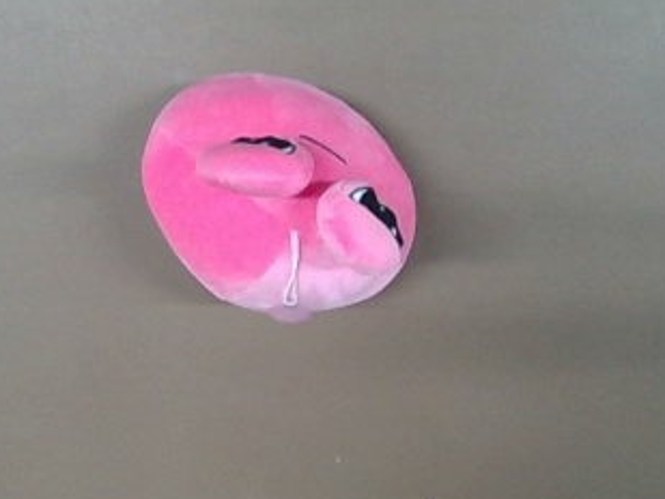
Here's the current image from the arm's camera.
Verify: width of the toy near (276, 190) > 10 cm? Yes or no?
yes

